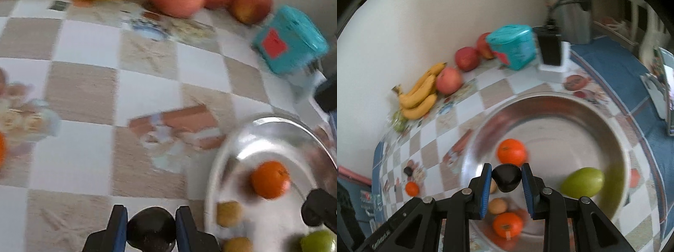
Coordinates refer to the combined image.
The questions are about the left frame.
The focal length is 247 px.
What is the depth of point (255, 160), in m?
0.249
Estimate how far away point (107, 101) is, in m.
0.221
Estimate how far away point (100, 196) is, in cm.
19.1
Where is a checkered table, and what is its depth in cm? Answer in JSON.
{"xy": [80, 74], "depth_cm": 22.1}
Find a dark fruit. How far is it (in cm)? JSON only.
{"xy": [151, 233], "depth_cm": 11.8}
